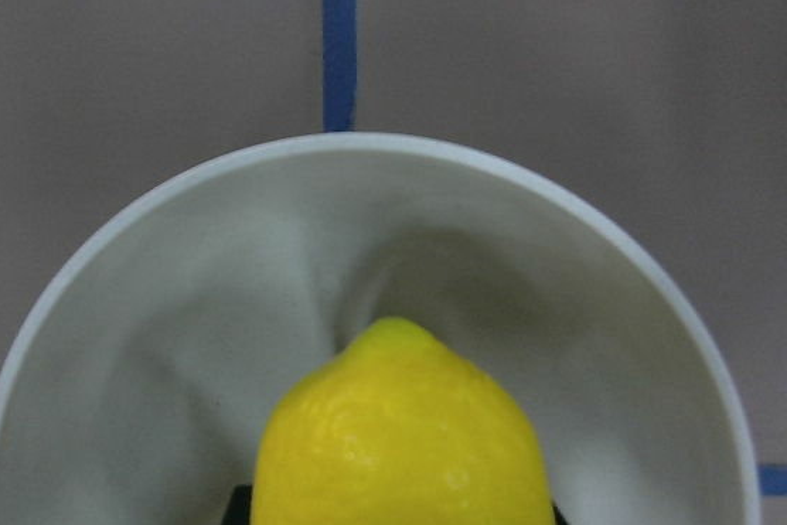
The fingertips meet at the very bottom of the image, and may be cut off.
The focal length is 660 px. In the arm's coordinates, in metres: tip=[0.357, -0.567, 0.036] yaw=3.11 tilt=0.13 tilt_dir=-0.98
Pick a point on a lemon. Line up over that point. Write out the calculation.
Lemon: pixel (401, 498)
Going straight down, the gripper lands at: (386, 470)
Offset right in the image ~ 0.003 m
Offset up in the image ~ 0.020 m (as if seen from straight overhead; perspective puts the point's pixel below the landing spot)
Image right, in the arm's axes = (cos(yaw), sin(yaw)) = (cos(3.11), sin(3.11)) = (-1.000, 0.032)
Image up, in the arm's axes = (-sin(yaw), cos(yaw)) = (-0.032, -1.000)
Move = offset right * image right + offset up * image up = 0.003 * (-1.000, 0.032) + 0.020 * (-0.032, -1.000) = (-0.004, -0.020) m
Goal = tip + move = (0.357, -0.567) + (-0.004, -0.020) = (0.353, -0.587) m
Distance to move = sqrt((-0.004)**2 + (-0.020)**2) = 0.02040 m
Lined up before the move (within 0.02 m)? 0.02040 >= 0.02, so no
